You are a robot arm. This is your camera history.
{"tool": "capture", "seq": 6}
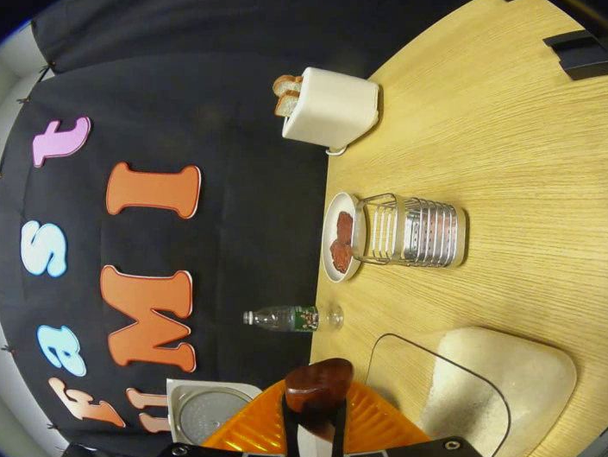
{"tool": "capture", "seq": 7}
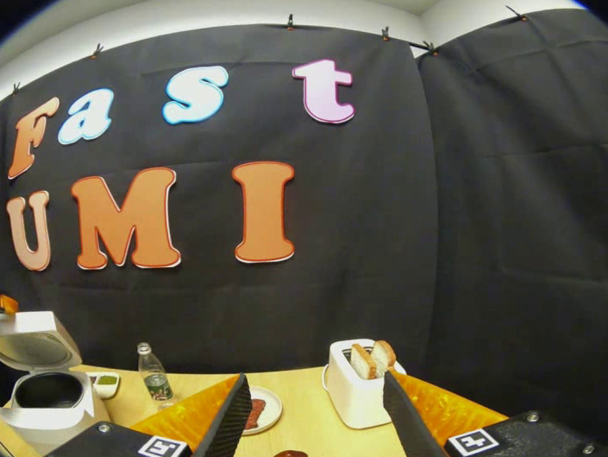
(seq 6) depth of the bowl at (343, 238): 59 cm
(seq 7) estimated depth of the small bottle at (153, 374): 46 cm
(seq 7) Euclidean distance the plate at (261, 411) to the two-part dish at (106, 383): 50 cm
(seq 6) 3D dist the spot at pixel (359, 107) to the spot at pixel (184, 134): 54 cm
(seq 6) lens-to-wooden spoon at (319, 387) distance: 9 cm
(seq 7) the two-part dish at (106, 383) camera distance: 53 cm
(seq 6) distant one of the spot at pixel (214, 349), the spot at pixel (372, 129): the spot at pixel (214, 349)
